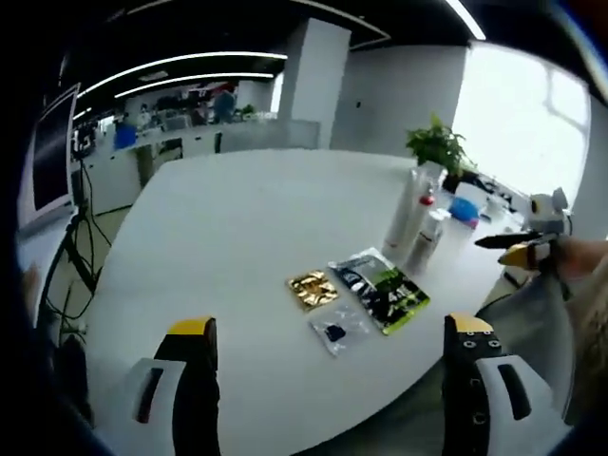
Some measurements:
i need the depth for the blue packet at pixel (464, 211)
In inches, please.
Roughly 23.7 in.
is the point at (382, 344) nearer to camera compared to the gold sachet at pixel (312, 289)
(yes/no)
yes
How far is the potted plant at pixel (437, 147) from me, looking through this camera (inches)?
It's 33.3 in away.
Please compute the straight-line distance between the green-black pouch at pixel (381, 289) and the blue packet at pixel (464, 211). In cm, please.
That's roughly 53.7 cm.
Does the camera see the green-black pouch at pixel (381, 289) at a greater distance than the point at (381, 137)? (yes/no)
no
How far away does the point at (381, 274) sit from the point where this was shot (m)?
I'd estimate 0.341 m.
